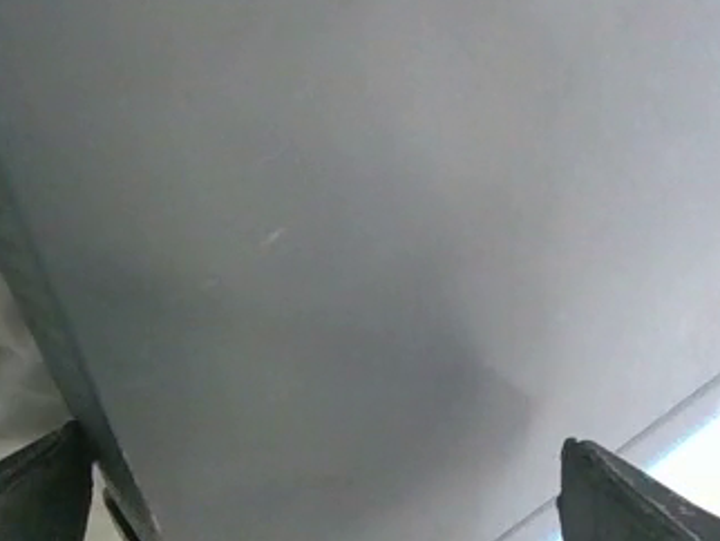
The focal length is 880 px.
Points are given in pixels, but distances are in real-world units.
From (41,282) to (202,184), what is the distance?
19 millimetres

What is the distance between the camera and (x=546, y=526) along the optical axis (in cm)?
18.8

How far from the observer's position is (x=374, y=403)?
12.9cm

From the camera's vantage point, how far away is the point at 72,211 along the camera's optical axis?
0.278ft

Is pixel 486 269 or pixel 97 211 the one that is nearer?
pixel 97 211

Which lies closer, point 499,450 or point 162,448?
point 162,448

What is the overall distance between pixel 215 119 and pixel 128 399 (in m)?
0.034

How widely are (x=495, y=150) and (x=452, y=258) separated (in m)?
0.016

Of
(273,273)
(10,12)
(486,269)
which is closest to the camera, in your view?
(10,12)

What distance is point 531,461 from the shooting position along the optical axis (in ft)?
0.552

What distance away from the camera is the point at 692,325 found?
0.180m

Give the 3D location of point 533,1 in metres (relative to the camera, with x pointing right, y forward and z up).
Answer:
(0.021, 0.108, 0.032)

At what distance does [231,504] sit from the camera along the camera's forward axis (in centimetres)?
12.0

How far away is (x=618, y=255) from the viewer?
0.150 metres

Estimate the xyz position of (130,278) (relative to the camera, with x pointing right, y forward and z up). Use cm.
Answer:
(-2.4, 9.3, -0.1)

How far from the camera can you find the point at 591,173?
0.133 metres

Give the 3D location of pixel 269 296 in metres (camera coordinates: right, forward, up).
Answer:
(-0.011, 0.106, -0.003)

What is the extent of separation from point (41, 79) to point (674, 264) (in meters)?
0.122

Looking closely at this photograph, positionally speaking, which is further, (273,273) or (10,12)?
(273,273)

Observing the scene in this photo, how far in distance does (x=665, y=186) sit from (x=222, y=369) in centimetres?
8.3

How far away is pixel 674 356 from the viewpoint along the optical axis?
0.182 metres

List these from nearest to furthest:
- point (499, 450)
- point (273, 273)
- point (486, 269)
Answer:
point (273, 273) → point (486, 269) → point (499, 450)

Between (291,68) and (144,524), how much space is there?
6.5 cm
